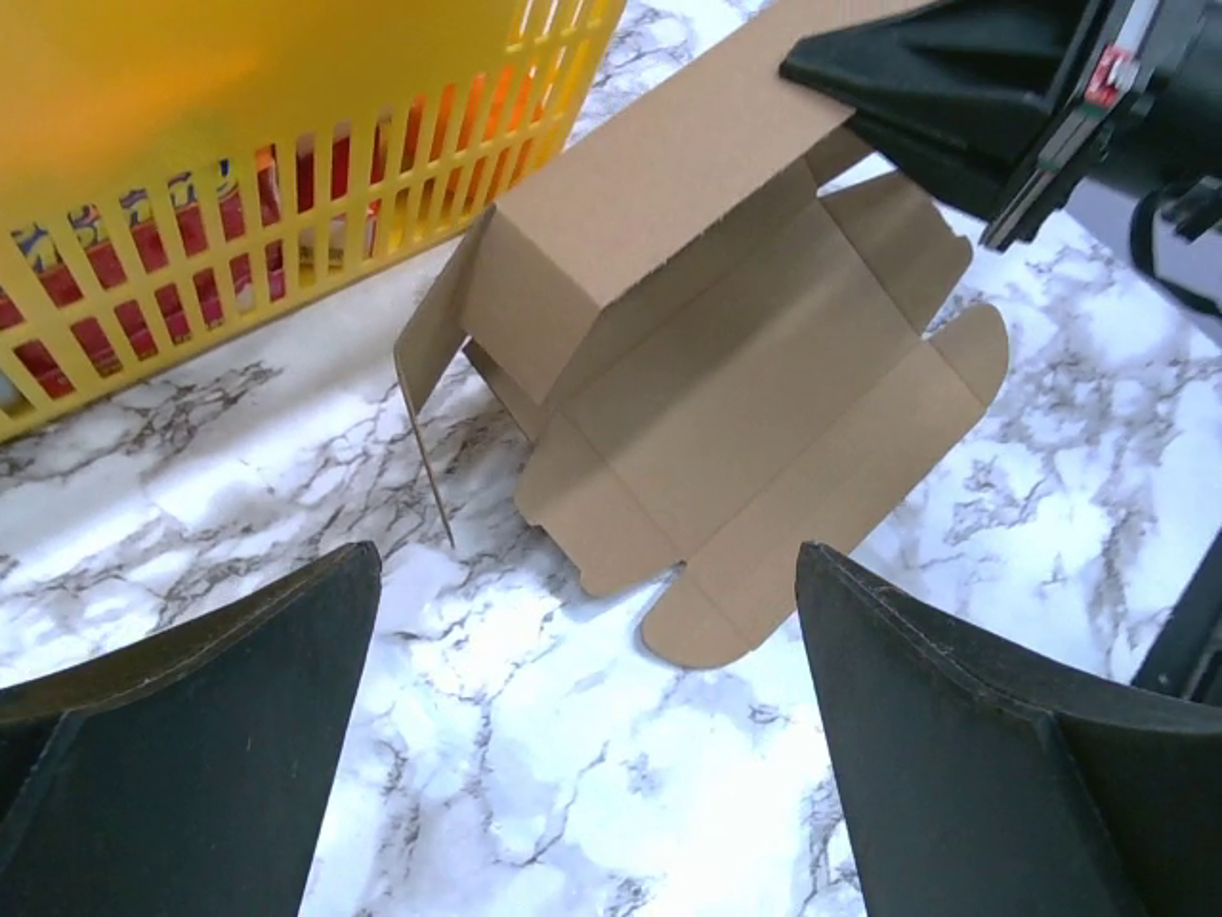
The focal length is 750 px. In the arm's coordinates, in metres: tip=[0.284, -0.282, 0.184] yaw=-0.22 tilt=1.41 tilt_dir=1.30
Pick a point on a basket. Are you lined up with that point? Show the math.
Basket: at (218, 161)
Where the gripper would land, going straight down: (475, 729)
Offset right in the image ≈ -0.112 m
Offset up in the image ≈ 0.148 m
Image right, in the arm's axes = (cos(yaw), sin(yaw)) = (cos(-0.22), sin(-0.22)) = (0.976, -0.218)
Image up, in the arm's axes = (-sin(yaw), cos(yaw)) = (0.218, 0.976)
Move = offset right · image right + offset up · image up = -0.112 · (0.976, -0.218) + 0.148 · (0.218, 0.976) = (-0.077, 0.169) m
Target = tip + move = (0.284, -0.282) + (-0.077, 0.169) = (0.207, -0.113) m
Distance to move = √((-0.077)² + 0.169²) = 0.186 m
Lined up (within 0.02 m)? 0.186 ≥ 0.02, so no
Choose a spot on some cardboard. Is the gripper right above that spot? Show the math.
Cardboard: at (694, 325)
Where the gripper would land, going straight down: (475, 729)
Offset right in the image ≈ 0.079 m
Offset up in the image ≈ 0.177 m
Image right, in the arm's axes = (cos(yaw), sin(yaw)) = (cos(-0.22), sin(-0.22)) = (0.976, -0.218)
Image up, in the arm's axes = (-sin(yaw), cos(yaw)) = (0.218, 0.976)
Move = offset right · image right + offset up · image up = 0.079 · (0.976, -0.218) + 0.177 · (0.218, 0.976) = (0.116, 0.156) m
Target = tip + move = (0.284, -0.282) + (0.116, 0.156) = (0.400, -0.126) m
Distance to move = √(0.116² + 0.156²) = 0.194 m
Lined up (within 0.02 m)? 0.194 ≥ 0.02, so no
